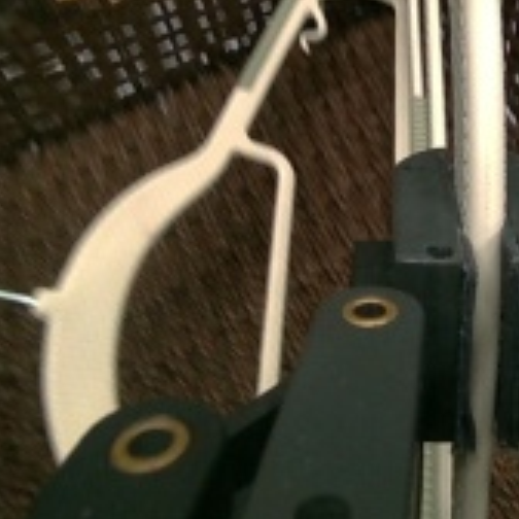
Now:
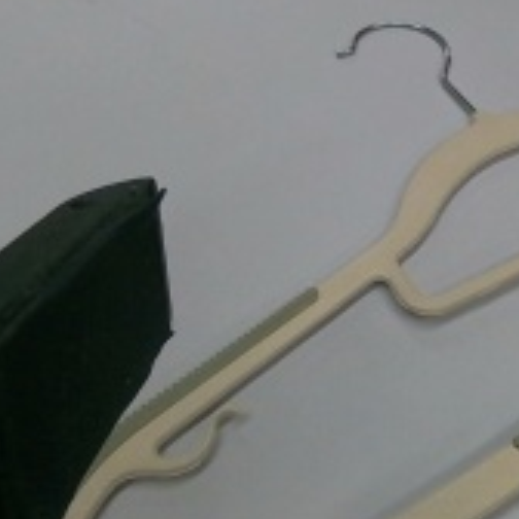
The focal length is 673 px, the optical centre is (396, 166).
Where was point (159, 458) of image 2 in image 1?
out of view
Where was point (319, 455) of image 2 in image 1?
out of view
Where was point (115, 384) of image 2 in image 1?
on the gripper
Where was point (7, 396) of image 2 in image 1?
on the gripper
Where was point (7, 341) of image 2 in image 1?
on the gripper
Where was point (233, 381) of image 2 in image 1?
out of view
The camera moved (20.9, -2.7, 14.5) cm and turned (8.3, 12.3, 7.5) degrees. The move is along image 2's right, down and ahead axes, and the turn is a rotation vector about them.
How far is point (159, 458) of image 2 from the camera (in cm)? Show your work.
Same point in image 1: out of view, so can't triangulate
Estimated depth: about 18.4 cm
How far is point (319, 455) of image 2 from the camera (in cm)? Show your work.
Same point in image 1: out of view, so can't triangulate
Estimated depth: about 18.9 cm
